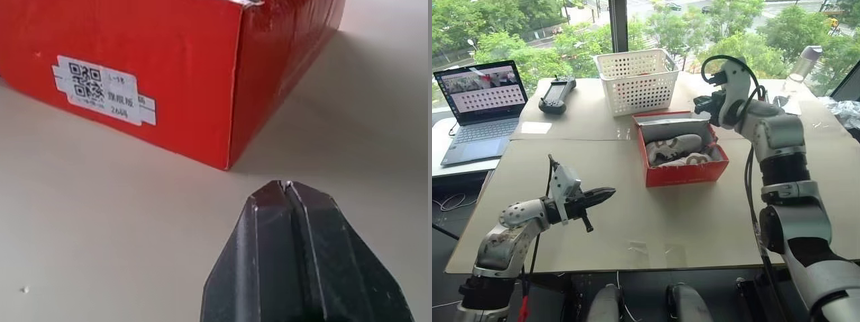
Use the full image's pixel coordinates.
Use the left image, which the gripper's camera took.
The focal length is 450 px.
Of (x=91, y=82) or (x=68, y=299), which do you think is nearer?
(x=68, y=299)

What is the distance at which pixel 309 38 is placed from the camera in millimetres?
240

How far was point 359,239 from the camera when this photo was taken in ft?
0.230

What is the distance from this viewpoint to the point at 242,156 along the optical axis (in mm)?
205

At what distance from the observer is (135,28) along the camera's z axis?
0.173 meters

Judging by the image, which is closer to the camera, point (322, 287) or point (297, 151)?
point (322, 287)

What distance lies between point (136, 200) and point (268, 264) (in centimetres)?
12.2

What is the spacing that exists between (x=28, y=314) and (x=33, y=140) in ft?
0.297

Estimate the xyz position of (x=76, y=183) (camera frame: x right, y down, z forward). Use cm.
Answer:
(-5.6, 0.9, 18.7)

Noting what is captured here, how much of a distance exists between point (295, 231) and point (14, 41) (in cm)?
18.4

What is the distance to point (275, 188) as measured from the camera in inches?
3.62

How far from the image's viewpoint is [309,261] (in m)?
0.065

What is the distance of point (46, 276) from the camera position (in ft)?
0.496

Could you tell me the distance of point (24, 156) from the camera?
0.652ft

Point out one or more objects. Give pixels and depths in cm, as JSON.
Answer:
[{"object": "box wall", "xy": [186, 51], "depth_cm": 16.8}]

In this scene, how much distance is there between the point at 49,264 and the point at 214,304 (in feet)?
0.351

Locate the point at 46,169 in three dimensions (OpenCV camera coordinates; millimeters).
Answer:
(-71, 4, 193)

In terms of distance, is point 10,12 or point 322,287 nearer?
point 322,287
